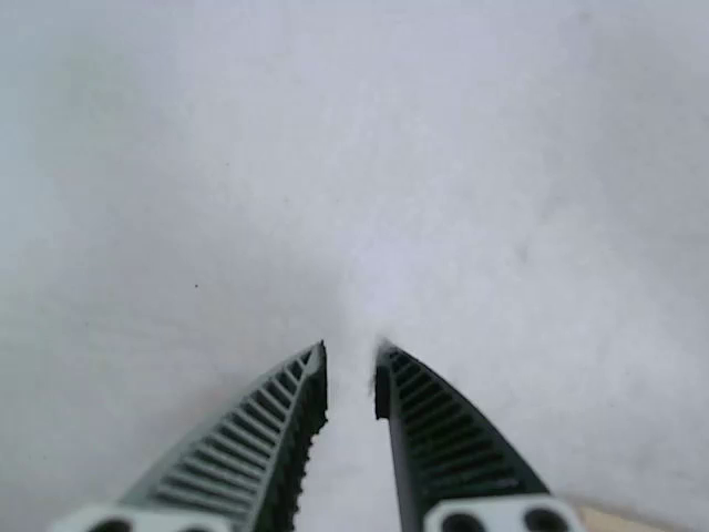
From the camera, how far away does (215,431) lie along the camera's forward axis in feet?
0.32

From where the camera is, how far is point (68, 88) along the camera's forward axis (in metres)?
0.17

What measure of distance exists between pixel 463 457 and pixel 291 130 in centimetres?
11.9

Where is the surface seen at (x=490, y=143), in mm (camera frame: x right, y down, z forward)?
(45, -41, 166)

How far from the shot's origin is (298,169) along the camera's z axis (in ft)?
0.54

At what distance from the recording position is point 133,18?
0.18 meters

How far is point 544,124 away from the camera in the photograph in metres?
0.17

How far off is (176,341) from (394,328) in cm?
6.8

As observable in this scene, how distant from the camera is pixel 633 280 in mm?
158

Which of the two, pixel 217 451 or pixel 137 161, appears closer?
pixel 217 451

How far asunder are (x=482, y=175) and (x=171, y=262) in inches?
4.13

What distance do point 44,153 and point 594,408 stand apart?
0.640 feet

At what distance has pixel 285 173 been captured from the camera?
166 mm

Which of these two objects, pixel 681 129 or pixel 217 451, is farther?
pixel 681 129

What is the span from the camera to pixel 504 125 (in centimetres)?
16.7

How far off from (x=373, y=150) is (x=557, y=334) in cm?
8.3

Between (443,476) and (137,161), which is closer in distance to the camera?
(443,476)

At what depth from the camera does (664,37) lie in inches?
6.74

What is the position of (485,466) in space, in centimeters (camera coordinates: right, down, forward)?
(2.3, 3.5, 8.9)

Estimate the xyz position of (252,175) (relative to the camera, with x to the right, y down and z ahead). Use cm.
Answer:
(-3.4, -3.0, 16.6)

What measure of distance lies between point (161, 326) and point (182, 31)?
103mm
